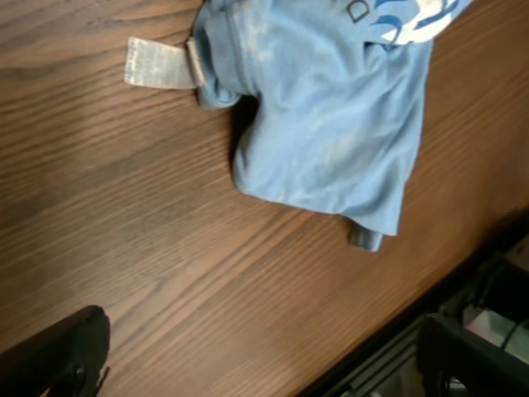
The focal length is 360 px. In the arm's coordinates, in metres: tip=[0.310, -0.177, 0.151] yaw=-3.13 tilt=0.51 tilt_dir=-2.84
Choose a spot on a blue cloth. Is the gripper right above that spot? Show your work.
Blue cloth: pixel (316, 55)
Where the gripper would land: (145, 181)
Error right in the image ≈ 0.098 m
Error up in the image ≈ 0.076 m
Image right, in the arm's axes = (cos(yaw), sin(yaw)) = (cos(-3.13), sin(-3.13)) = (-1.000, -0.012)
Image up, in the arm's axes = (-sin(yaw), cos(yaw)) = (0.012, -1.000)
Move = error right × image right + error up × image up = 0.098 × (-1.000, -0.012) + 0.076 × (0.012, -1.000) = (-0.097, -0.077) m
Target = tip + move = (0.310, -0.177) + (-0.097, -0.077) = (0.213, -0.254) m
Distance to move = √((-0.097)² + (-0.077)²) = 0.124 m
Lined up (within 0.02 m)? 0.124 ≥ 0.02, so no
